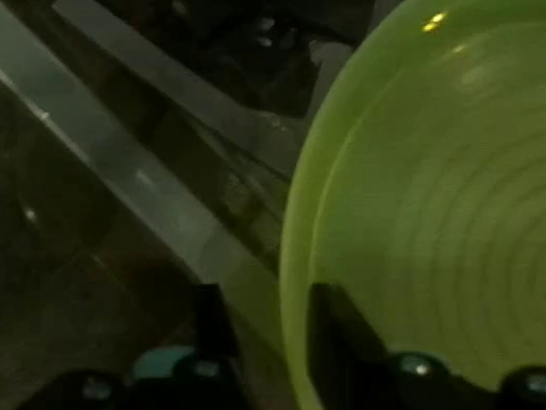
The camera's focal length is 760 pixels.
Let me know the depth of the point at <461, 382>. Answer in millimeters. 131 mm
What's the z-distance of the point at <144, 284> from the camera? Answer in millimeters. 966 mm
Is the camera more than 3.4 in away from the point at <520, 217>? yes
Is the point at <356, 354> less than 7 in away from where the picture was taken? yes
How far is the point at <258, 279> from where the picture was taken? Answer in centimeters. 22.2 cm
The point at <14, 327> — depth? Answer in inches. 35.9 in
